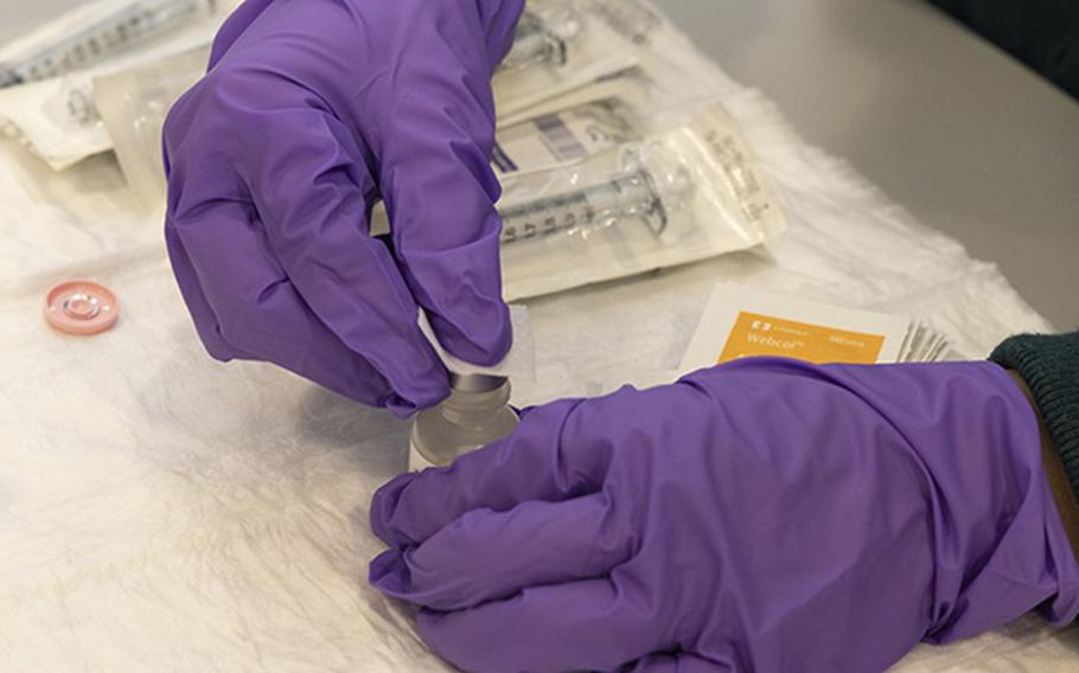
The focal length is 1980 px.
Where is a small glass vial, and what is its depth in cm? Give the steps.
Position in the image: (461, 421)
Opposite edges: (408, 461), (509, 386)
Size in pixels = √((509 − 408)² + (461 − 386)²) = 126 px
Actual size ≈ 3.0 cm
Depth = focal length × actual size ÷ size in pixels = 1980 × 3.0 ÷ 126 = 47.1 cm
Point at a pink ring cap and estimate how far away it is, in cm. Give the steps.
Position in the image: (82, 308)
Opposite edges: (45, 306), (119, 311)
Size in pixels = √((119 − 45)² + (311 − 306)²) = 74 px
Actual size ≈ 2.0 cm
Depth = focal length × actual size ÷ size in pixels = 1980 × 2.0 ÷ 74 = 53.5 cm
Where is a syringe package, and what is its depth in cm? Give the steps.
Position in the image: (636, 209)
Opposite edges: (503, 247), (761, 175)
Size in pixels = √((761 − 503)² + (247 − 175)²) = 268 px
Actual size ≈ 7.7 cm
Depth = focal length × actual size ÷ size in pixels = 1980 × 7.7 ÷ 268 = 56.9 cm
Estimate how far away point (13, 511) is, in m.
0.475
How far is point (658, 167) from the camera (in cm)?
58.3
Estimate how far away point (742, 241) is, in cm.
57.1
